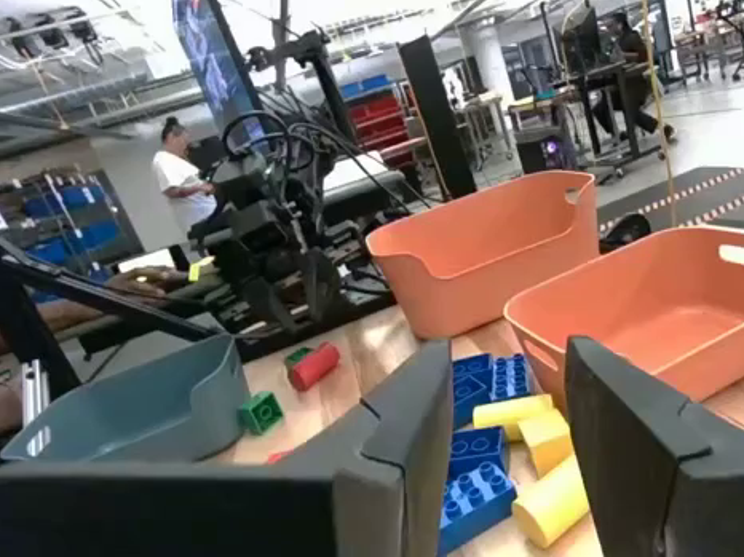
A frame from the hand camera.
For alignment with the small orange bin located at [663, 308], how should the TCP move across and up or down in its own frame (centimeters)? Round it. 19 cm to the right; 15 cm down
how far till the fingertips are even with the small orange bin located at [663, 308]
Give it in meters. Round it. 0.34 m
